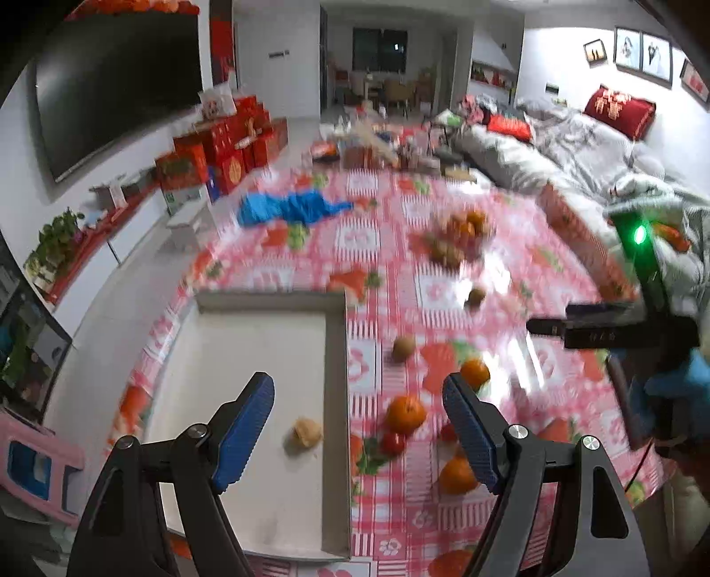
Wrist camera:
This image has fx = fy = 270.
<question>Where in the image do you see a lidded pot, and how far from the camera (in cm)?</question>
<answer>I can't find the lidded pot in this picture.</answer>
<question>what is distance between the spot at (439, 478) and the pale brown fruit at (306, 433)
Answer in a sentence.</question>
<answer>That's roughly 13.6 cm.</answer>
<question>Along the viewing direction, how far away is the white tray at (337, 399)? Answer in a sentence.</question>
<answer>The white tray at (337, 399) sits about 27.4 cm away.</answer>
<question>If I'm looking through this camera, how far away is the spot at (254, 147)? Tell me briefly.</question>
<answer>Roughly 200.8 cm from the viewpoint.</answer>
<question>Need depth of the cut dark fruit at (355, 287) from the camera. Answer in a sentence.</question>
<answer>I don't see any cut dark fruit in this image.</answer>
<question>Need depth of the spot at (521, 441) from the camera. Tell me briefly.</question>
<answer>6.4 cm, roughly.</answer>
